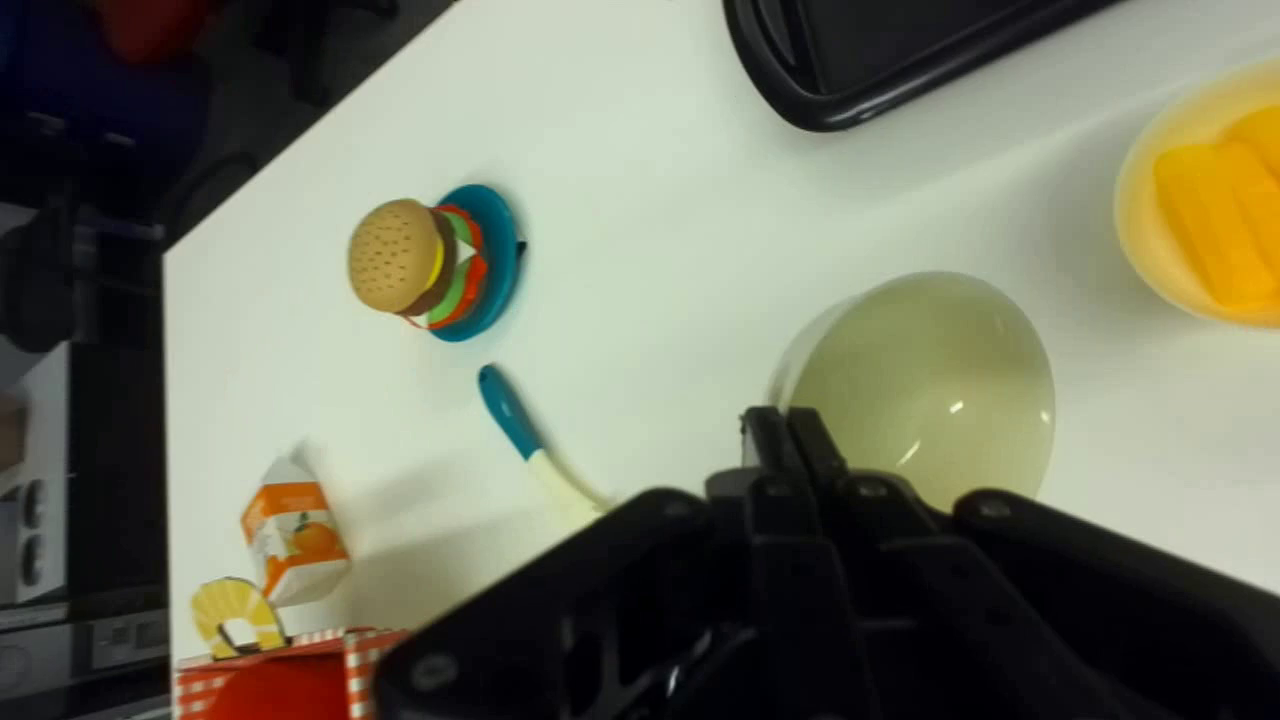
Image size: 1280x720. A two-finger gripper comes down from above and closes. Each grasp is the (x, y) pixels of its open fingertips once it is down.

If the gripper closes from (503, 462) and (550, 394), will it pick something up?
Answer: Yes

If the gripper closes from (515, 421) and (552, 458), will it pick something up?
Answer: No

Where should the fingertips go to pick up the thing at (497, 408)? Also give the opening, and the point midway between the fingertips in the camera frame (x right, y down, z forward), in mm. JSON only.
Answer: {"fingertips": [[517, 462], [550, 416]], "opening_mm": 36, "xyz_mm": [-61, 44, 412]}

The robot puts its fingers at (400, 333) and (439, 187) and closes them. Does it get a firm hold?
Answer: Yes

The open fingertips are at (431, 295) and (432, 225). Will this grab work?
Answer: No

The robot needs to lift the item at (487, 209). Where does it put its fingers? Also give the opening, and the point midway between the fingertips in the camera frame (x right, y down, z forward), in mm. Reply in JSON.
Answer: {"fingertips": [[414, 336], [443, 189]], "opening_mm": 89, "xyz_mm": [-126, -58, 432]}

